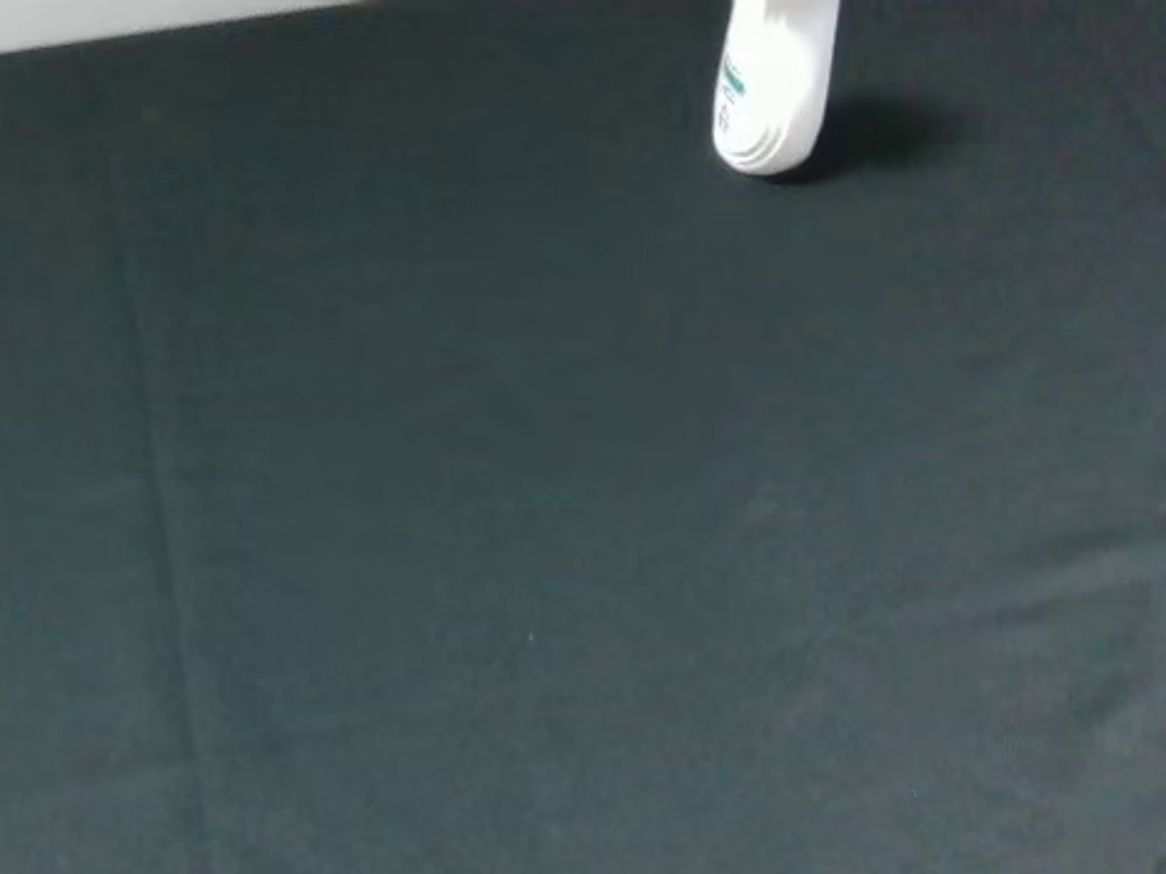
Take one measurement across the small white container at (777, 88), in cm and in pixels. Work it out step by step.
Physical span: about 4.1 cm
Opposite edges: (718, 78), (827, 92)
Span in pixels = sqrt((827 - 718)^2 + (92 - 78)^2) = 110 px
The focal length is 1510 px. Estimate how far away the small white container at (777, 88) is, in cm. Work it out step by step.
Depth = focal length * physical span / span in pixels = 1510 * 4.1 / 110 = 56.3 cm
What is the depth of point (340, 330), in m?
0.574
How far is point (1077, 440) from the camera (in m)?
0.536
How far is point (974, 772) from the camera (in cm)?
47.1
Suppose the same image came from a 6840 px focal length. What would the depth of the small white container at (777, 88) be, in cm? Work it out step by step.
Depth = focal length * physical span / span in pixels = 6840 * 4.1 / 110 = 254.9 cm
